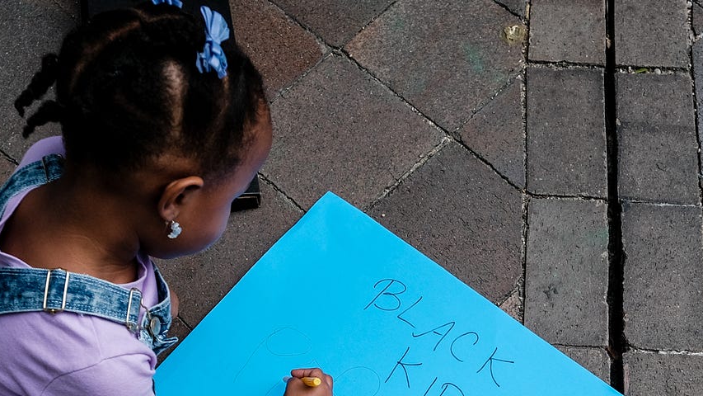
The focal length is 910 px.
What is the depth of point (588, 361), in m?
1.529
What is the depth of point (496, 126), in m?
1.713
